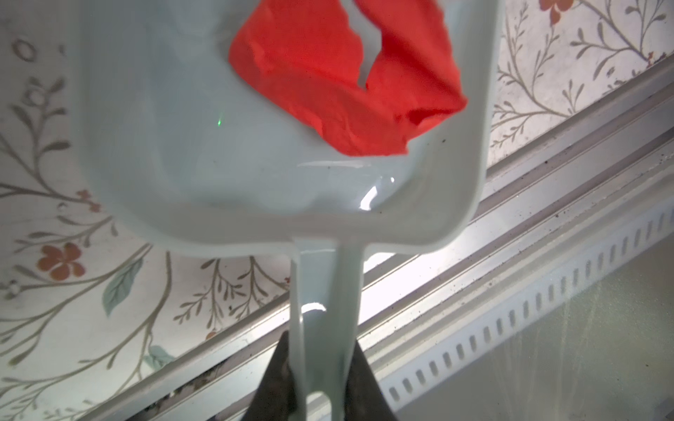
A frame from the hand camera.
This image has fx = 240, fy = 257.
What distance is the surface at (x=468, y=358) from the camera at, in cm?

17.7

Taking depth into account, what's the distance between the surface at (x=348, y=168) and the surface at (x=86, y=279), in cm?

11.7

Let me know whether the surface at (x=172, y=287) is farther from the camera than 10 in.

no

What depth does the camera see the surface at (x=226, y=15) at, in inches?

3.1

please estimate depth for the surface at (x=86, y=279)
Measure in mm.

99

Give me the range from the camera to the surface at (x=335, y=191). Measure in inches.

3.9

